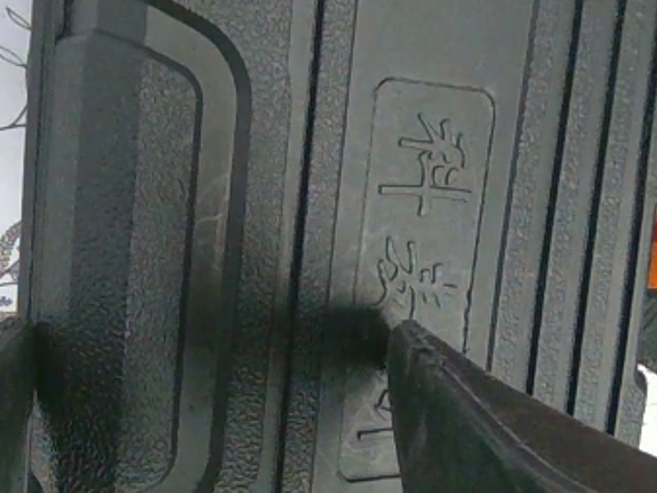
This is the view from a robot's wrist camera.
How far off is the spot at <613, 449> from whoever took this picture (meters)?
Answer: 0.092 m, roughly.
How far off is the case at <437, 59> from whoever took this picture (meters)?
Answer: 0.149 m, roughly.
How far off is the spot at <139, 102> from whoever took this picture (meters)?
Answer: 0.120 m, roughly.
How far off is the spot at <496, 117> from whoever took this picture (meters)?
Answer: 0.158 m, roughly.
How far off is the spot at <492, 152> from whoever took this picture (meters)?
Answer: 0.158 m, roughly.
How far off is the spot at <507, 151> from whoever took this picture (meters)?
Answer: 0.160 m, roughly.
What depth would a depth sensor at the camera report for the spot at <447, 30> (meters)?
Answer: The camera is 0.149 m from the spot at <447, 30>.
